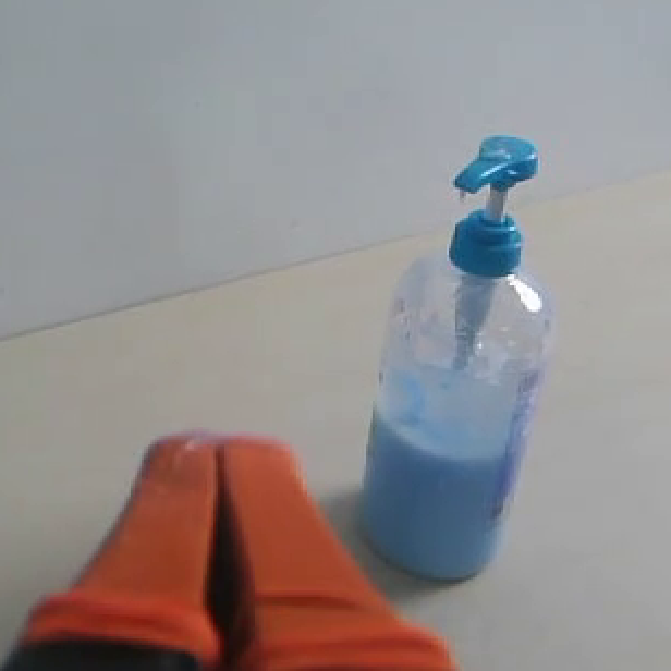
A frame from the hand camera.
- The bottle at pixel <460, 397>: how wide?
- 8.2 cm
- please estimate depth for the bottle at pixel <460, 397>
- Maybe 54.7 cm.
